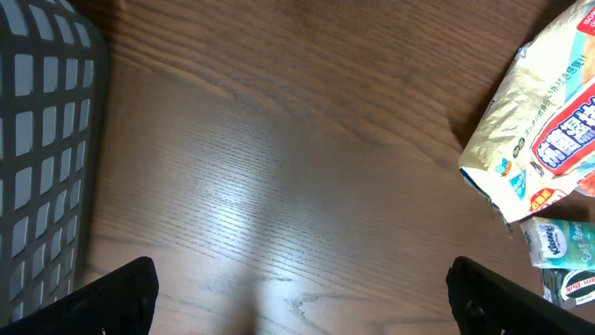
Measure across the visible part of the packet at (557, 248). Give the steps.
Physical size ≈ 5.0 cm
Edges: (556, 267), (559, 220)
Apparent size = √((559 − 556)² + (267 − 220)²) = 47 px
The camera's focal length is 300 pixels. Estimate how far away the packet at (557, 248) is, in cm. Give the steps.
Depth = focal length × physical size ÷ apparent size = 300 × 5.0 ÷ 47 = 31.9 cm
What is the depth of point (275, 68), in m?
0.287
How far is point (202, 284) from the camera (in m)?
0.356
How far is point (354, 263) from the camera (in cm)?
35.5
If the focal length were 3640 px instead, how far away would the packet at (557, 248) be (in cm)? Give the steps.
Depth = focal length × physical size ÷ apparent size = 3640 × 5.0 ÷ 47 = 387.2 cm
